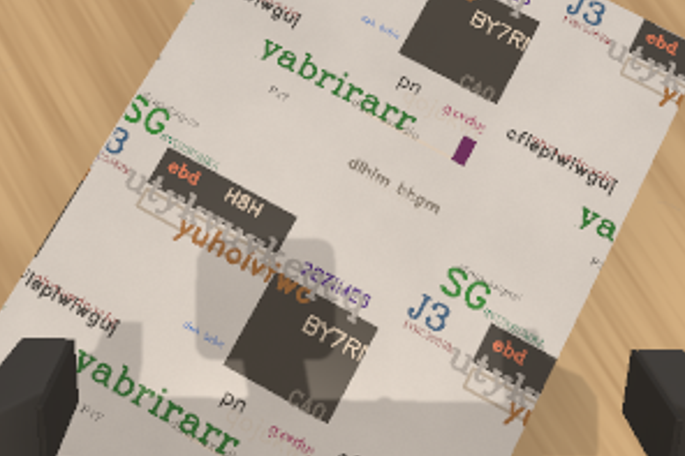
> If the hand keeps moving straight where it points, how far until the fingertips are level with the book, in cm? Return JSON.
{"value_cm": 12.9}
